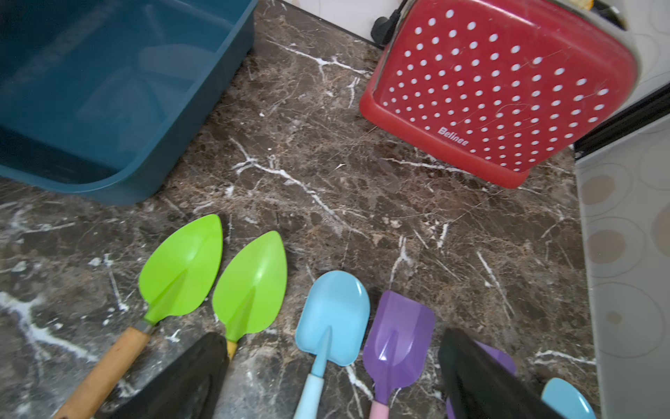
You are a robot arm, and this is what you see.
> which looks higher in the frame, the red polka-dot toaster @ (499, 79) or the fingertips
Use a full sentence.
The red polka-dot toaster @ (499, 79) is higher in the frame.
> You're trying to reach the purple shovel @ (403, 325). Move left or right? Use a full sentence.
Aligning the TCP with the purple shovel @ (403, 325) requires a shift to the right.
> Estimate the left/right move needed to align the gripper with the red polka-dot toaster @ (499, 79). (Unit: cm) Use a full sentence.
The lateral offset of the red polka-dot toaster @ (499, 79) from the gripper fingertips is 17.8 cm to the right.
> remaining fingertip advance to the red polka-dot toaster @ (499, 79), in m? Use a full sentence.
The approach-axis offset between the TCP and the red polka-dot toaster @ (499, 79) is 0.226 m.
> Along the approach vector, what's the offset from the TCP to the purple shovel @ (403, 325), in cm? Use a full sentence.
Along where the gripper points, the separation between its tips and the purple shovel @ (403, 325) is 11.7 cm.
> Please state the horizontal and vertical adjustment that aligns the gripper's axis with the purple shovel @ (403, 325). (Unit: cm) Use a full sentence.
The alignment correction needed for the purple shovel @ (403, 325) in the gripper's own frame is 7.6 cm to the right and 13.7 cm down.
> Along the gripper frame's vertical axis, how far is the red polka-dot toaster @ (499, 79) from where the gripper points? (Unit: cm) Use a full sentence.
The gripper's vertical error to the red polka-dot toaster @ (499, 79), expressed in its own frame, is 9.1 cm up.
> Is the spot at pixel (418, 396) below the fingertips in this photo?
Yes.
